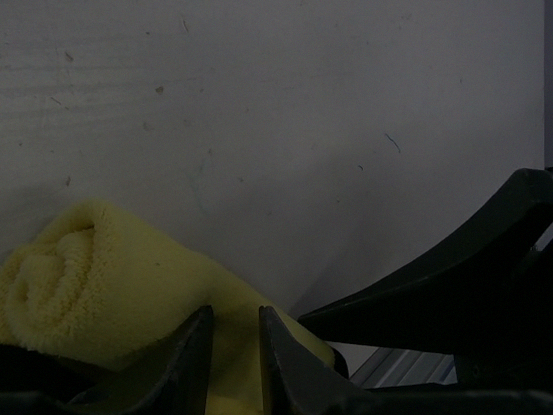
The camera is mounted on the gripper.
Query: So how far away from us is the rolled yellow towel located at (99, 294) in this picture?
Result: ~4.3 inches
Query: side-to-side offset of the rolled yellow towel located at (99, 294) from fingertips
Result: left 1.4 inches
